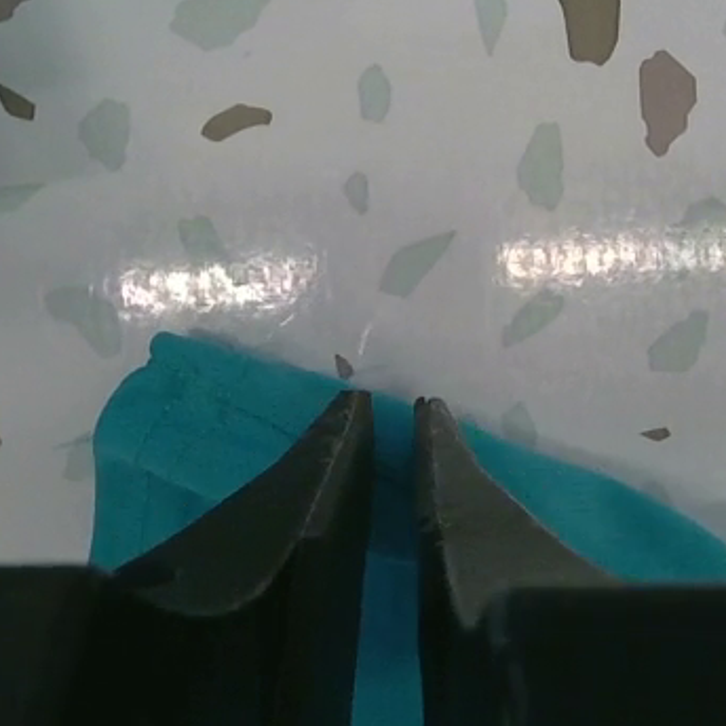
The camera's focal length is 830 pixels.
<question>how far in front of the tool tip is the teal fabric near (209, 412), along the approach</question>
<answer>0.6 centimeters</answer>
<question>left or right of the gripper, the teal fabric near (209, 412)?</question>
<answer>left</answer>
